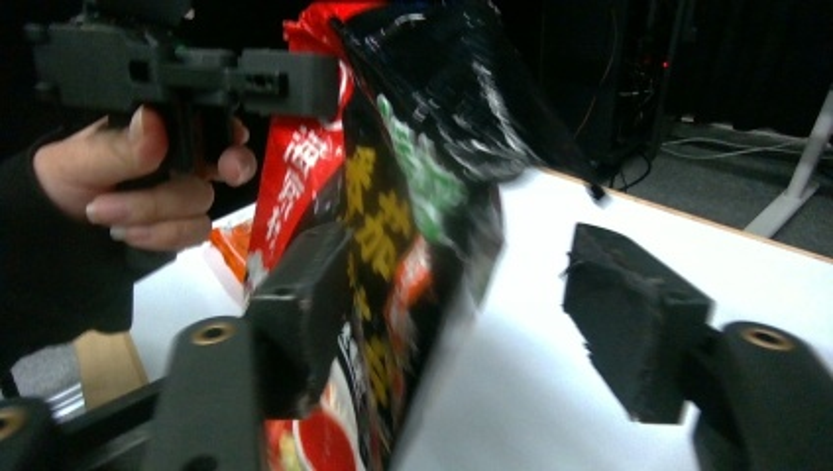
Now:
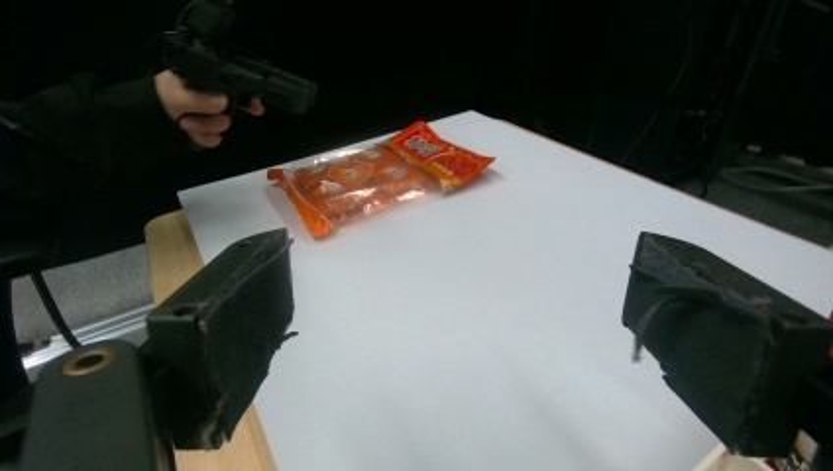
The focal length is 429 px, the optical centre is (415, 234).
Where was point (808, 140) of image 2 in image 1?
[733, 106]
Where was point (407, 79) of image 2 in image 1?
hidden
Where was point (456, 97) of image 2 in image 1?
hidden
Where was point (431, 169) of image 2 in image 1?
hidden
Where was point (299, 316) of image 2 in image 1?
hidden
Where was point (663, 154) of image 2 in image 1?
[605, 137]
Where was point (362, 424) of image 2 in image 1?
out of view
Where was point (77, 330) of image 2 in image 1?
hidden
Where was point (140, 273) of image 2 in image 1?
hidden
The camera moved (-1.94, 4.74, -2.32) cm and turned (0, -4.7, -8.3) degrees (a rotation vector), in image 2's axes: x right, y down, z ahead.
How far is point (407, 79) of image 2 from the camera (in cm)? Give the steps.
Same point in image 1: hidden, so can't triangulate
Estimated depth ≈ 138.4 cm
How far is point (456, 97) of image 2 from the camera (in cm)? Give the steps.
Same point in image 1: hidden, so can't triangulate
Estimated depth ≈ 154.7 cm
